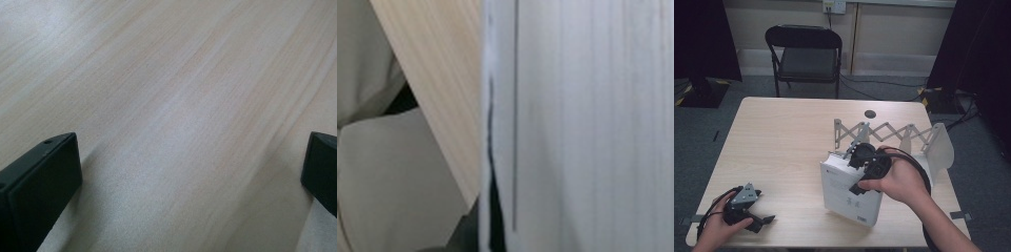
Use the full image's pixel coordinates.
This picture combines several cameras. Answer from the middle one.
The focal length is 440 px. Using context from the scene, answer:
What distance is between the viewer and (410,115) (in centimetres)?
45.1

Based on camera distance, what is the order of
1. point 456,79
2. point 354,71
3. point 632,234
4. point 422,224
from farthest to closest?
point 354,71, point 422,224, point 456,79, point 632,234

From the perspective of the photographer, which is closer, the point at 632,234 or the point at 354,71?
the point at 632,234

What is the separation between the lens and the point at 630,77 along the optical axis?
64mm

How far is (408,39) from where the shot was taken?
314 millimetres

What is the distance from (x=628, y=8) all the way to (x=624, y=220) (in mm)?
32

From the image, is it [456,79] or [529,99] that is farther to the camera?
[456,79]

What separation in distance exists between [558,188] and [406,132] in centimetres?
37.1

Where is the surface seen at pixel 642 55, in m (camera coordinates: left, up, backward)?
(-0.021, 0.011, -0.064)

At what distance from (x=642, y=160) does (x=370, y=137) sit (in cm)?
38.8

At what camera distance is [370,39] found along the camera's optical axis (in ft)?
1.45

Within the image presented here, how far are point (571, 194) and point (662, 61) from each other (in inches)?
0.95

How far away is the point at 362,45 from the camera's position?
439 mm

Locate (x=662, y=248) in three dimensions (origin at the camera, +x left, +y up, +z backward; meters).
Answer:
(-0.024, -0.018, -0.062)

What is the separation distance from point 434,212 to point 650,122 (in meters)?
0.33

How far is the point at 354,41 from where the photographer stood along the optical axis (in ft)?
1.43

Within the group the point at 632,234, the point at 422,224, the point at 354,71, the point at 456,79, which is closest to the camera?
the point at 632,234

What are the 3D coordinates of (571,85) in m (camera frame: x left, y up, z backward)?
(-0.010, 0.006, -0.066)

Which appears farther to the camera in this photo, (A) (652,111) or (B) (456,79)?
(B) (456,79)

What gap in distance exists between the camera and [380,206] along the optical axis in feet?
1.24

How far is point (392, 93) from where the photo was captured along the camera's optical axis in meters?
0.48

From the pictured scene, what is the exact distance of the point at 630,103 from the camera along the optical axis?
64 mm
